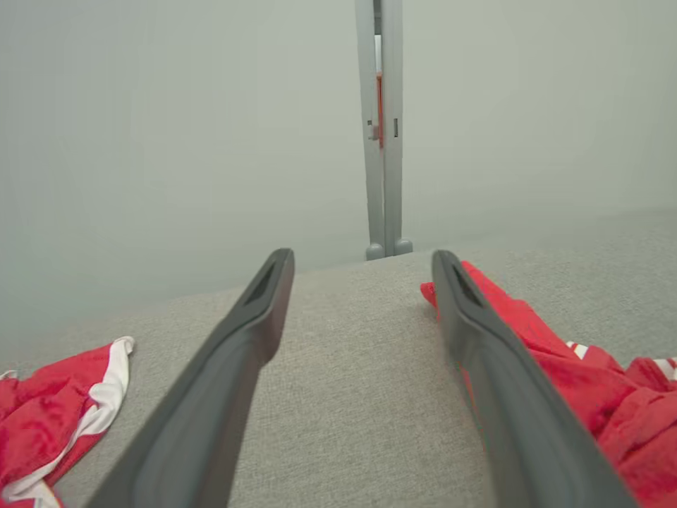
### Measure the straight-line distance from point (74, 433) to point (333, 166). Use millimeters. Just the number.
543

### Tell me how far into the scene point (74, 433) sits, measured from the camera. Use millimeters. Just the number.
239

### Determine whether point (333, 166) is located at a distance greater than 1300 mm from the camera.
Nope.

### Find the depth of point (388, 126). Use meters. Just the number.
0.648

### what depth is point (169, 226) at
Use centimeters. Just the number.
64.8

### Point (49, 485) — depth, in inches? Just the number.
8.5

